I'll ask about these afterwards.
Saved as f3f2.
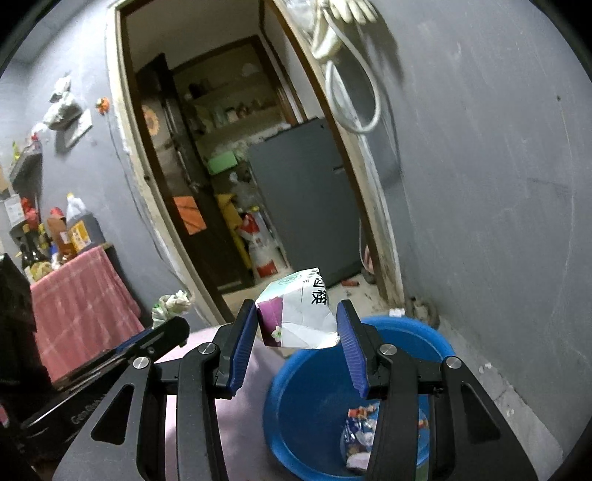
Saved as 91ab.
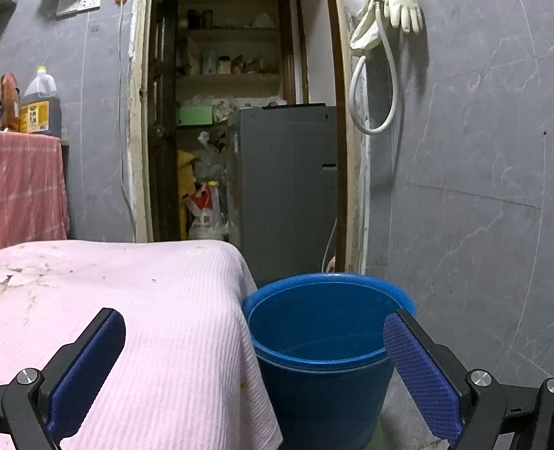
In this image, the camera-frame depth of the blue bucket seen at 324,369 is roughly 32.7 centimetres.
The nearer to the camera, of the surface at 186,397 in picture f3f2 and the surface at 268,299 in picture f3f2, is the surface at 186,397 in picture f3f2.
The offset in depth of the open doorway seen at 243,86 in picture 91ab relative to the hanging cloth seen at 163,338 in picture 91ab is 185.8 centimetres.
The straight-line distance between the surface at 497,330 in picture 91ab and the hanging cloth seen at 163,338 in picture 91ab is 69.0 centimetres.
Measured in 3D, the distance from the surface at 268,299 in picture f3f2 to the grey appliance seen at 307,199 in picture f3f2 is 100.0 centimetres.
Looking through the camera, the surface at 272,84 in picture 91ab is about 211.5 centimetres away.
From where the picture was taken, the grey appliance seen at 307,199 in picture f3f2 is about 108.0 centimetres away.
